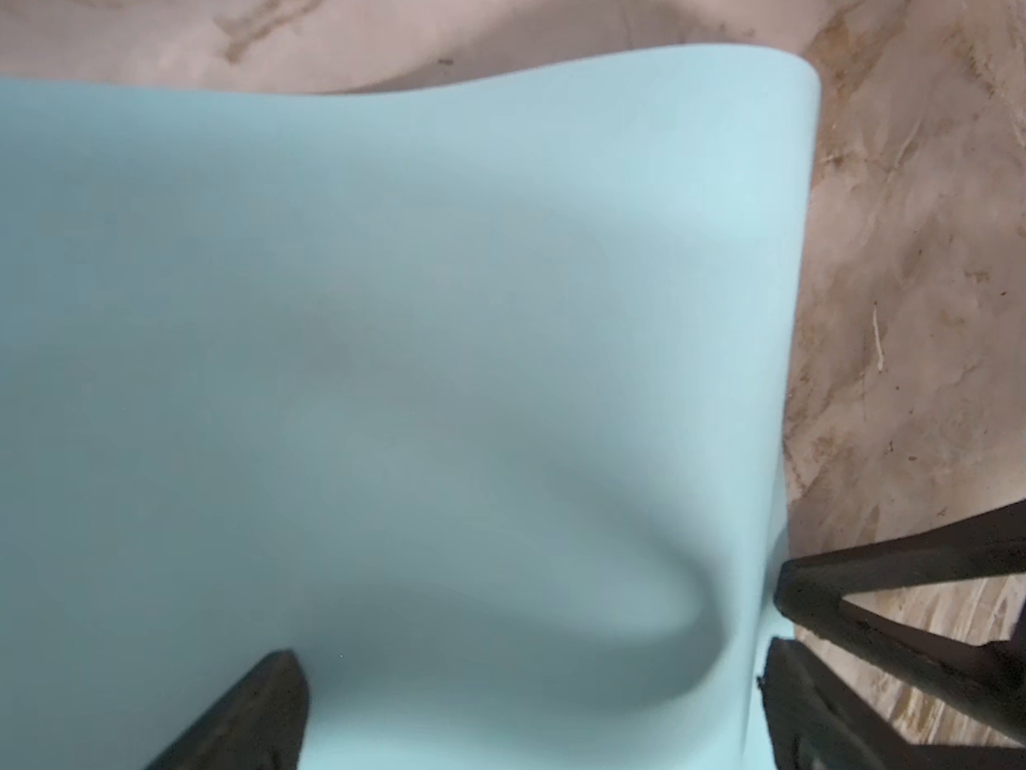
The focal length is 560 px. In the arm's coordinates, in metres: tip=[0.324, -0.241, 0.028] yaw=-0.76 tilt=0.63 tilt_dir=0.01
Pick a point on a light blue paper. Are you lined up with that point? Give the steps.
Light blue paper: pixel (207, 380)
Spot straight below the gripper: (479, 634)
Offset right in the picture ≈ -0.045 m
Offset up in the picture ≈ 0.049 m
Picture right, in the arm's axes = (cos(yaw), sin(yaw)) = (cos(-0.76), sin(-0.76)) = (0.725, -0.689)
Picture up, in the arm's axes = (-sin(yaw), cos(yaw)) = (0.689, 0.725)
Move = offset right × picture right + offset up × picture up = -0.045 × (0.725, -0.689) + 0.049 × (0.689, 0.725) = (0.001, 0.067) m
New position = tip + move = (0.324, -0.241) + (0.001, 0.067) = (0.325, -0.174) m
Distance to move = √(0.001² + 0.067²) = 0.067 m
Lined up (within 0.02 m)? 0.067 ≥ 0.02, so no
